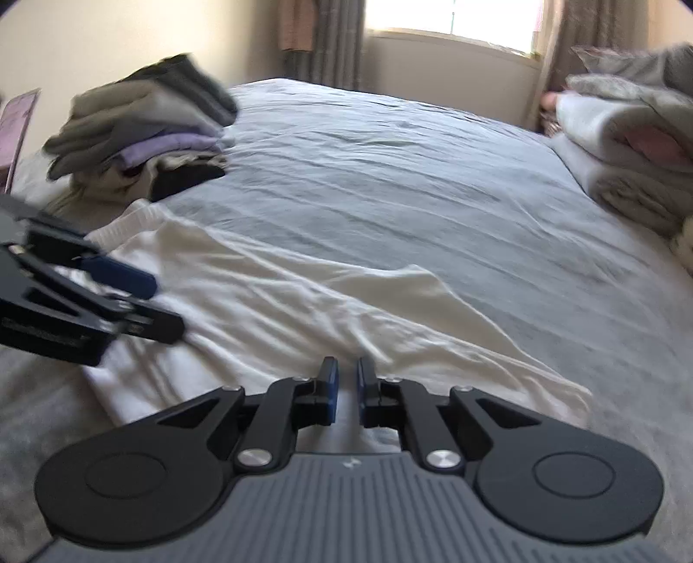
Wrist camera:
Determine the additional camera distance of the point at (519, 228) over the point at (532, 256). Around 4.5 cm.
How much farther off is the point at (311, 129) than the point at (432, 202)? Around 25.1 cm.
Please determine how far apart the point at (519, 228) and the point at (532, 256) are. Around 5.9 cm.
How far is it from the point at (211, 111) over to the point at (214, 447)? Around 42.9 cm.
